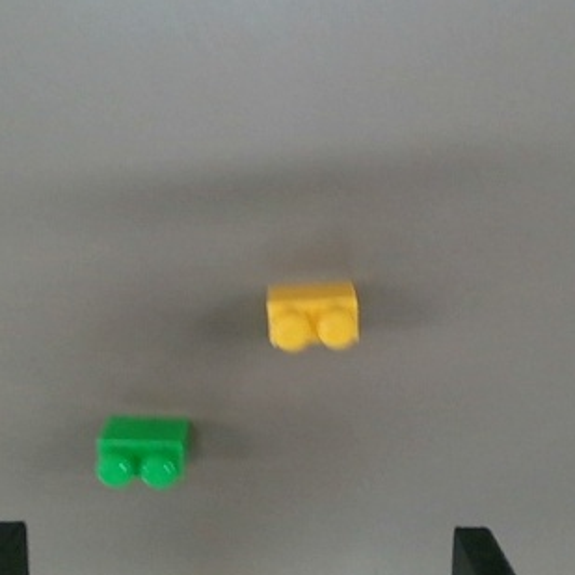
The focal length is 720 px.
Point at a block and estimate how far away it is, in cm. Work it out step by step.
Pixel: (309, 315)
Endpoints: (269, 320), (358, 314)
Span in the image = √((358 − 269)² + (320 − 314)²) = 89 px
Actual span ≈ 6.2 cm
Distance from the camera = focal length × actual span ÷ span in the image = 720 × 6.2 ÷ 89 = 50.2 cm
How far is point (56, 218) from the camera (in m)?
0.52
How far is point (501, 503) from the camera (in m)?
0.61
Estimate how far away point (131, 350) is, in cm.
55.2
